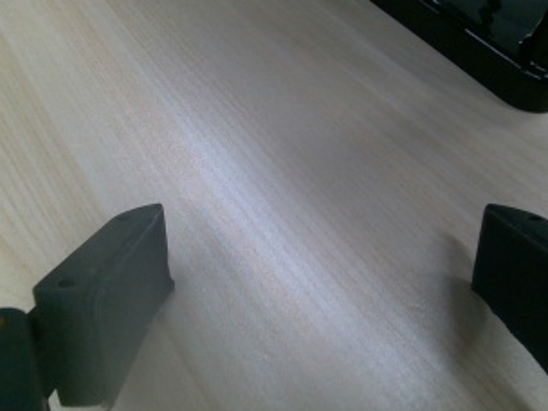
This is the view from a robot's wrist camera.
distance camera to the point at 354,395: 8.9 cm
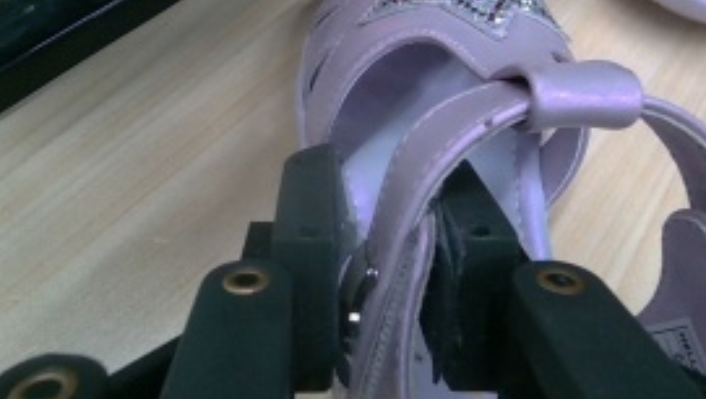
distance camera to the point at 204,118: 16.0 cm
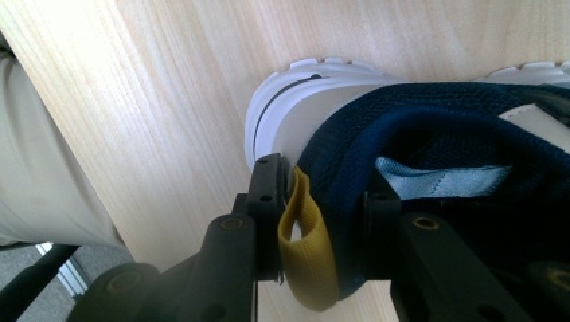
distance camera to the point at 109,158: 18.3 cm
